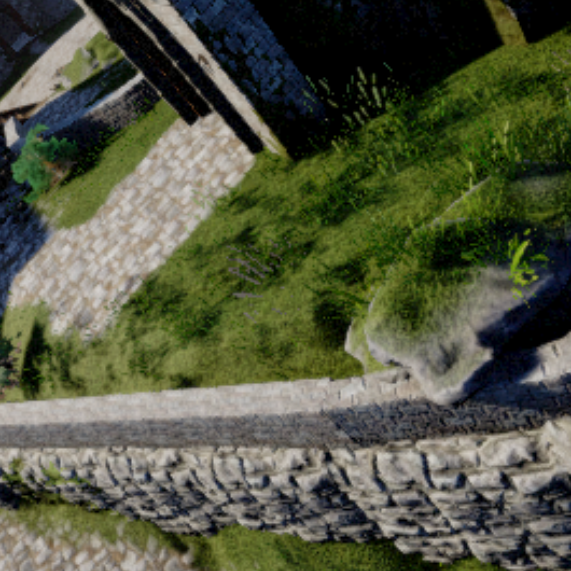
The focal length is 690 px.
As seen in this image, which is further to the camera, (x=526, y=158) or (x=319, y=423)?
(x=319, y=423)

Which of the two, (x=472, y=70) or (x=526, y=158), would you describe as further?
(x=472, y=70)

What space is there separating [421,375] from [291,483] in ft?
11.8

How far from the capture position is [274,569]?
12.1 meters

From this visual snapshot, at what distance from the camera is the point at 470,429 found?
822cm

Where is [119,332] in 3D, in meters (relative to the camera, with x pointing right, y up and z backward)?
(-3.14, -0.97, -13.21)

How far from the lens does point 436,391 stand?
7361 mm

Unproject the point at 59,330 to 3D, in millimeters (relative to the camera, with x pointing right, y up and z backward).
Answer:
(-4787, -1047, -14815)

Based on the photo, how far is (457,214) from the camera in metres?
8.53

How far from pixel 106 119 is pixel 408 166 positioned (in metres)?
11.5

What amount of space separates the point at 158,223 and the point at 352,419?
745 centimetres

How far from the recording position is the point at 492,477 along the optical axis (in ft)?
26.7

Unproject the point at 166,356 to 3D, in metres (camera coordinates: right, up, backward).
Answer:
(-2.02, -1.28, -11.84)

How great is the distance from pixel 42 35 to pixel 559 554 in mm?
56172

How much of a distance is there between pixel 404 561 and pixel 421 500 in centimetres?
234

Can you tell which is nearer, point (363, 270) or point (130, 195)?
point (363, 270)

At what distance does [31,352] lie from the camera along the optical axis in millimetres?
15702

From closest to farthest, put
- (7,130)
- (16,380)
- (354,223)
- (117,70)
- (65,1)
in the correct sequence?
(354,223) → (16,380) → (7,130) → (117,70) → (65,1)

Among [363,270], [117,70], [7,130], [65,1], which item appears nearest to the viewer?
[363,270]

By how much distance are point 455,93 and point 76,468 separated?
9.75 meters

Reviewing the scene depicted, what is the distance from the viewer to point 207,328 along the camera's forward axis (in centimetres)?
1129

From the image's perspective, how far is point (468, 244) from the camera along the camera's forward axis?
7686mm

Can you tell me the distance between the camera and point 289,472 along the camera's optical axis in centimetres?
1006
